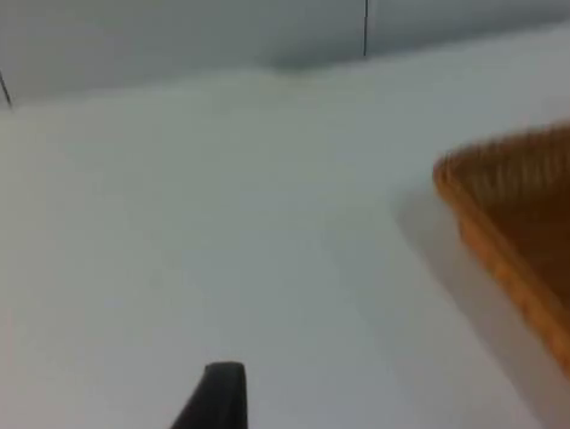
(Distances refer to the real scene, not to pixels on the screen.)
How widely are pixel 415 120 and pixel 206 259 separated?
0.887 ft

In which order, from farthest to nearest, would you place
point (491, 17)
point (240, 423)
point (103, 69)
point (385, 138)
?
point (491, 17) > point (103, 69) > point (385, 138) > point (240, 423)

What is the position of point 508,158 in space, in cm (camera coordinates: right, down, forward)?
(17.9, -4.5, 60.1)

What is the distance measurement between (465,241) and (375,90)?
0.808 feet

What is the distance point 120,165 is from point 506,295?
14.40 inches

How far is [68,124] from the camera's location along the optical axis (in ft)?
2.480

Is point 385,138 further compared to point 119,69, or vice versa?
point 119,69

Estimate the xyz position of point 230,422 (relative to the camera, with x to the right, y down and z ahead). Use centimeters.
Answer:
(-0.7, 2.6, 9.4)

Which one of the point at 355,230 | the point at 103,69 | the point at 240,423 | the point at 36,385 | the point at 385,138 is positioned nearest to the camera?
the point at 240,423

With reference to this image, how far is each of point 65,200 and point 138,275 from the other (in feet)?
0.415

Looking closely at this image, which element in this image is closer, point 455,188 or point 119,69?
point 455,188

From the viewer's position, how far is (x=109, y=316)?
554 millimetres

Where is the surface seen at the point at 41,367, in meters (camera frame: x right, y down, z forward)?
(-0.171, 0.107, 0.520)

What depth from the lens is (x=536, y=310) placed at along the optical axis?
0.490 metres

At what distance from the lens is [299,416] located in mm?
483

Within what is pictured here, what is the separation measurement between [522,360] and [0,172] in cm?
48.7

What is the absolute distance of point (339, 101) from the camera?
76.9 cm

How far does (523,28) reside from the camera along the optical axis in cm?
91.2

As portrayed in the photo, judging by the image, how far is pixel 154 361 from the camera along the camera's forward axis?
52.1 cm

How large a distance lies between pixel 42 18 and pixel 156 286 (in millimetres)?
328

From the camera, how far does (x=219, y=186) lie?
670 millimetres

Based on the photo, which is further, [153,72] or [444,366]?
[153,72]

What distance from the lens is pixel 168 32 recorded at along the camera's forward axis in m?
0.781
